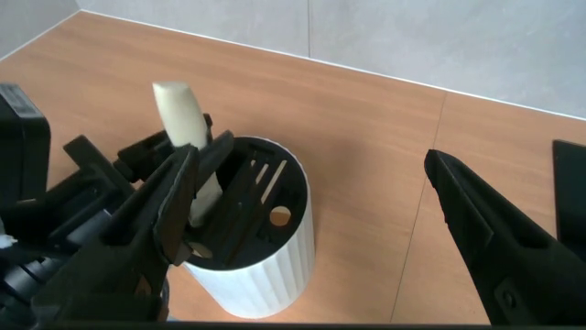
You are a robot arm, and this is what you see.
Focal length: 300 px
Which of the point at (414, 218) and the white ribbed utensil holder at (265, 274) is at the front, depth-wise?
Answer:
the white ribbed utensil holder at (265, 274)
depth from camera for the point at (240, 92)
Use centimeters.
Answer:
70.3 cm
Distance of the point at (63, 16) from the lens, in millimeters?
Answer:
897 mm
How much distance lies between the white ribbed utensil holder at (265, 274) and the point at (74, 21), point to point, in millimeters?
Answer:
1063 mm
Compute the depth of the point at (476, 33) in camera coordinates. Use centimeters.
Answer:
52.0 cm
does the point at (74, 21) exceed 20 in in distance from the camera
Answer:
yes
